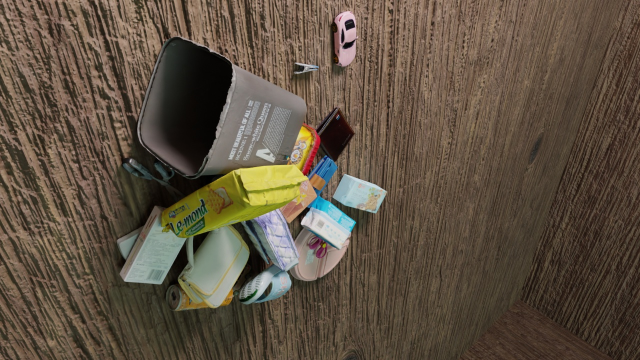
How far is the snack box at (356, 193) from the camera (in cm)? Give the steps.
Endpoints: (337, 186), (382, 202)
Physical size ≈ 13.4 cm
Size in the image = √((382 − 337)² + (202 − 186)²) = 48 px
Focal length ≈ 460 px
Depth = focal length × physical size ÷ size in the image = 460 × 13.4 ÷ 48 = 128.4 cm
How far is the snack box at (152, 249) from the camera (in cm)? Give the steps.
Endpoints: (164, 208), (124, 281)
Physical size ≈ 16.1 cm
Size in the image = √((164 − 124)² + (281 − 208)²) = 83 px
Depth = focal length × physical size ÷ size in the image = 460 × 16.1 ÷ 83 = 89.2 cm
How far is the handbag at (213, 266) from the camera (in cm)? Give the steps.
Endpoints: (214, 229), (214, 308)
Physical size ≈ 16.7 cm
Size in the image = 308 − 229 = 79 px
Depth = focal length × physical size ÷ size in the image = 460 × 16.7 ÷ 79 = 97.2 cm
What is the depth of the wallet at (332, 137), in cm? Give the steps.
Endpoints: (346, 118), (322, 150)
Physical size ≈ 9.7 cm
Size in the image = √((346 − 322)² + (150 − 118)²) = 40 px
Depth = focal length × physical size ÷ size in the image = 460 × 9.7 ÷ 40 = 111.5 cm
